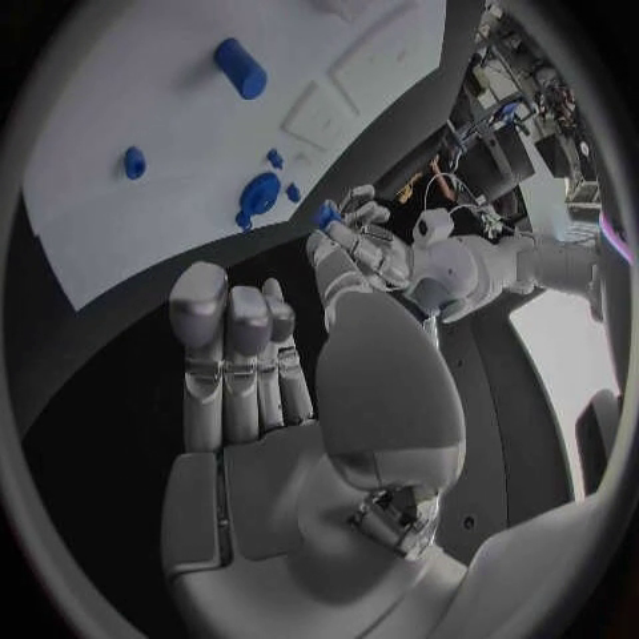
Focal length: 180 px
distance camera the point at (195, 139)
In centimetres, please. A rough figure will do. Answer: 9
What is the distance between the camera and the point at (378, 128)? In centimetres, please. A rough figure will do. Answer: 26
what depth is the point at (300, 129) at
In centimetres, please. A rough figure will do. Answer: 16
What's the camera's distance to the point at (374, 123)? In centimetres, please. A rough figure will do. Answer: 24
